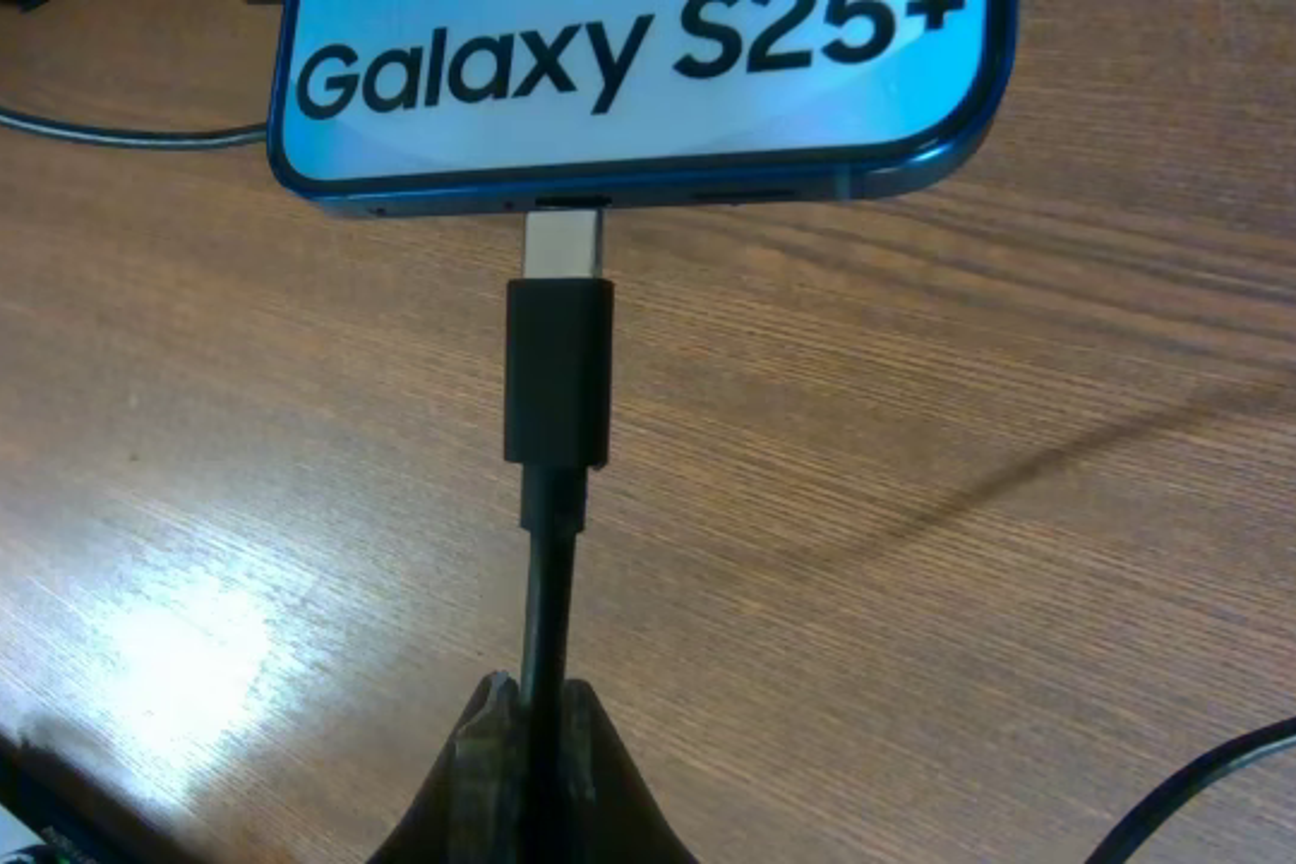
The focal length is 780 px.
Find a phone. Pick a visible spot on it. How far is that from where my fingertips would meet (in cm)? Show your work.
Where the fingertips would meet: pixel (545, 715), depth ≈ 9.5 cm
Phone: pixel (466, 106), depth ≈ 8.2 cm
Ahead = object depth - fingertip depth = 8.2 - 9.5 = -1.3 cm
Right of the fingertips ≈ -0.8 cm
Down from the fingertips ≈ -6.9 cm
Straight-line distance = √(ahead² + right² + down²) = √((-1.3)² + (-0.8)² + (-6.9)²) = 7.1 cm
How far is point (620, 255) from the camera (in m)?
0.297
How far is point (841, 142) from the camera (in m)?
0.068
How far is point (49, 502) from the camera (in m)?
0.411
